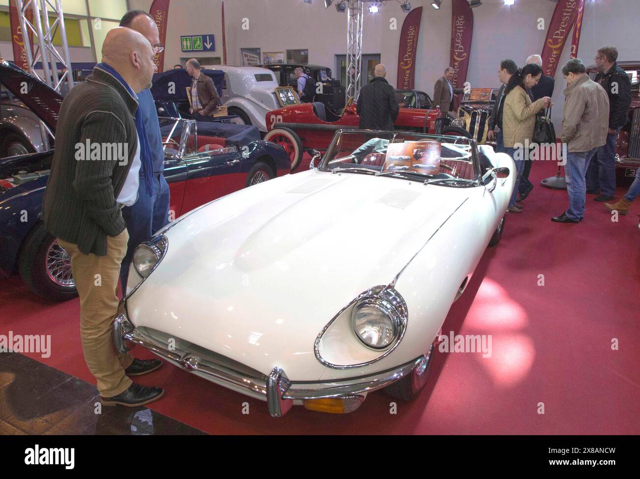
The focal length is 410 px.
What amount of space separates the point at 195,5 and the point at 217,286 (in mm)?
17445

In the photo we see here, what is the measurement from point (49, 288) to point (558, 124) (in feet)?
40.6

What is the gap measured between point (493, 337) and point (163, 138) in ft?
10.7

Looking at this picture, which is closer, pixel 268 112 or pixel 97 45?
pixel 268 112

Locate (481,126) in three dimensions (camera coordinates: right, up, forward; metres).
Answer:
(2.95, 2.05, 7.50)

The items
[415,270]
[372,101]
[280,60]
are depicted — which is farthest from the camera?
[280,60]

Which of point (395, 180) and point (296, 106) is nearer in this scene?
point (395, 180)

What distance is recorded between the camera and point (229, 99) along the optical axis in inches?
367

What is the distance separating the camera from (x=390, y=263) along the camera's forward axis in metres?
1.89

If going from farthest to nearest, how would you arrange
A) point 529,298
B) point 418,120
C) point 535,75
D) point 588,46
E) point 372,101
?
1. point 588,46
2. point 418,120
3. point 372,101
4. point 535,75
5. point 529,298

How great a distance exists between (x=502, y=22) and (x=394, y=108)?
8.17m

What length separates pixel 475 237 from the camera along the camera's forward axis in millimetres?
2430

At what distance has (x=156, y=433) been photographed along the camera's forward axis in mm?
1883

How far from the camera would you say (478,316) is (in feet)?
9.34

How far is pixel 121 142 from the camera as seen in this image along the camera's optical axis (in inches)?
65.3

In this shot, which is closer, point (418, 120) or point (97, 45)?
point (418, 120)

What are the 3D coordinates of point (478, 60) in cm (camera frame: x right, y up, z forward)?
(463, 522, 1197)

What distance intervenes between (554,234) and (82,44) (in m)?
18.6

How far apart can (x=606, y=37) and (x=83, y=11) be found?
17.8 metres

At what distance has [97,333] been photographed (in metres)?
1.90

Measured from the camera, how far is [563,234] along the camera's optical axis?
4.32 meters

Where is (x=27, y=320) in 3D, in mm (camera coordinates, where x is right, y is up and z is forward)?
(-1947, -540, 2736)

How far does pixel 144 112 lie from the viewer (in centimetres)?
238
